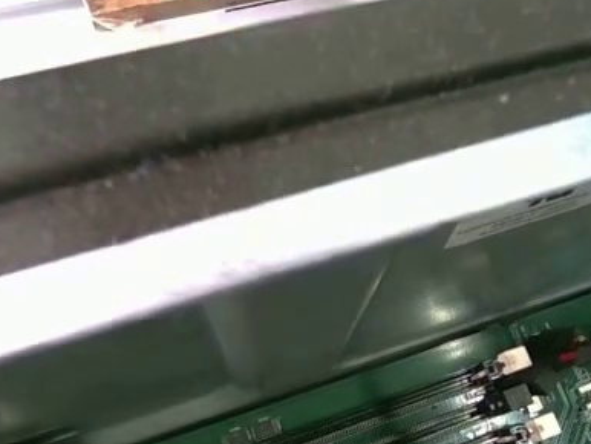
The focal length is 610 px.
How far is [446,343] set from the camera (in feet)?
0.611

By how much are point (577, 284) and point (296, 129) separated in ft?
0.570

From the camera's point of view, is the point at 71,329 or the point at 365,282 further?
the point at 365,282

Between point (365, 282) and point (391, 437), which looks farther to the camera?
point (391, 437)

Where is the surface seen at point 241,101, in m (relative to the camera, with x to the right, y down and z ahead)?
(-0.004, -0.008, 0.043)

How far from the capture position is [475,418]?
0.576 feet

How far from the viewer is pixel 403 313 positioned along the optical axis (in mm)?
134

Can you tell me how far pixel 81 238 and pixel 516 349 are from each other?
156mm

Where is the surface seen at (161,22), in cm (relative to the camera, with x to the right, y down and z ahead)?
(-5.4, -8.0, 26.0)

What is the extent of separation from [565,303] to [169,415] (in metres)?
0.131

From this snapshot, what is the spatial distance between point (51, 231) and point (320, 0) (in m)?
0.250

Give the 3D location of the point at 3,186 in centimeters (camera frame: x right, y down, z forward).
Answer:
(-1.8, -0.2, 4.1)

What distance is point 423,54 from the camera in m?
0.045

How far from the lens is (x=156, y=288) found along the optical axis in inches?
1.56

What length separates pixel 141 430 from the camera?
167mm

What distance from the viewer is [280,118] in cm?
4.3

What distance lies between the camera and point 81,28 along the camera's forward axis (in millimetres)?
257

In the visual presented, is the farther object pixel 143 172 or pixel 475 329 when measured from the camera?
pixel 475 329

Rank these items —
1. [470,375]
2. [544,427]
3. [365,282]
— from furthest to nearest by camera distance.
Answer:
1. [470,375]
2. [544,427]
3. [365,282]

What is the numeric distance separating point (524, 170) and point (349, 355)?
0.125 m

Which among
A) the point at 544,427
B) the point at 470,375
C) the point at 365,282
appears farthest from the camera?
the point at 470,375

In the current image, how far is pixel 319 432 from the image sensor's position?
17.6 centimetres

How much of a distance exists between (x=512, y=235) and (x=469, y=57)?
2.59 inches
